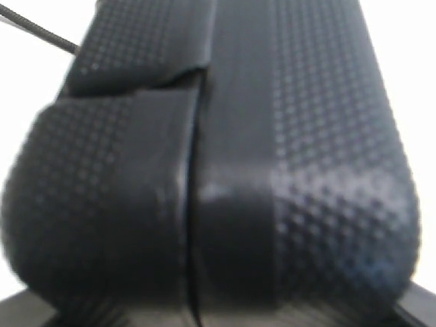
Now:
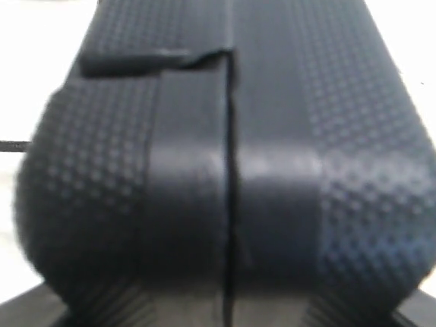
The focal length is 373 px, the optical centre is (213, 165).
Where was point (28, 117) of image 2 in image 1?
hidden
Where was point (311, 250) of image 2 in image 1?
moved
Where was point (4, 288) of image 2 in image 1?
hidden
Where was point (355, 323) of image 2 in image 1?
on the gripper
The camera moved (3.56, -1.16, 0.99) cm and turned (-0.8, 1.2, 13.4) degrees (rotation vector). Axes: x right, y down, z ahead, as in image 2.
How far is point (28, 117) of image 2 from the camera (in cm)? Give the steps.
Same point in image 1: hidden, so can't triangulate
Depth ≈ 29.5 cm
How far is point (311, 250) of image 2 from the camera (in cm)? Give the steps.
Same point in image 1: it moved, so can't triangulate
Depth ≈ 4.9 cm
